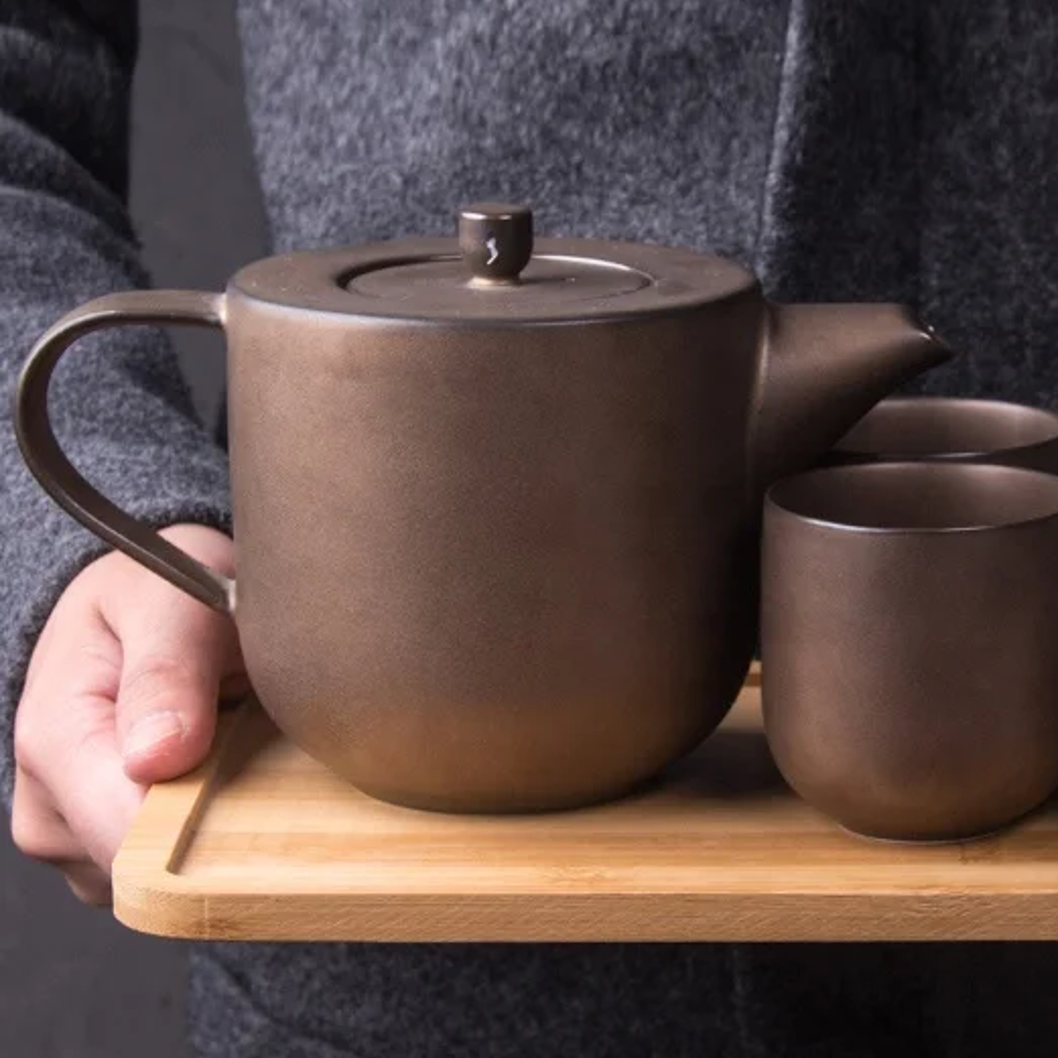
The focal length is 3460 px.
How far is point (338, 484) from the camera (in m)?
0.78
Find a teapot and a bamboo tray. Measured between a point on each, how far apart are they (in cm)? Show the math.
Teapot: pixel (494, 498), depth ≈ 77.6 cm
Bamboo tray: pixel (784, 864), depth ≈ 79.8 cm
Offset in the image plane ≈ 10.6 cm
Depth offset = 79.8 - 77.6 = 2.2 cm
Straight-line distance = √(offset in the image plane² + depth offset²) = √(10.6² + 2.2²) = 10.8 cm
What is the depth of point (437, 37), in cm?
97.1
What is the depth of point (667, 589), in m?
0.80
